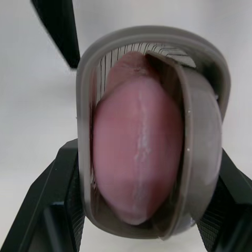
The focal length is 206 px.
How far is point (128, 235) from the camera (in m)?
0.07
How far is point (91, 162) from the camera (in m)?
0.06
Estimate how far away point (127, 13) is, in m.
0.13
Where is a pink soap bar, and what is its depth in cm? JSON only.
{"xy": [138, 152], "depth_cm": 5.5}
